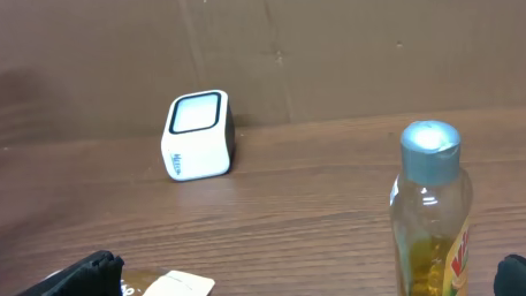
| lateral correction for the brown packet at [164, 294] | 0.13 meters to the left. |
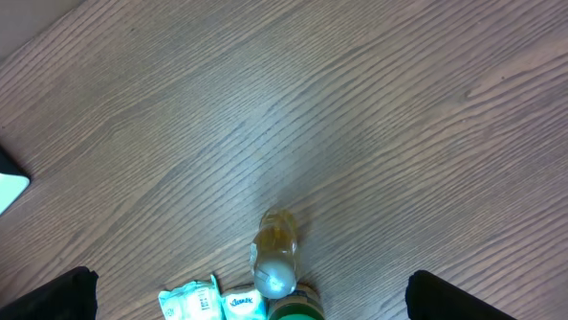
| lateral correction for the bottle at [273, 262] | 0.01 meters to the right. |
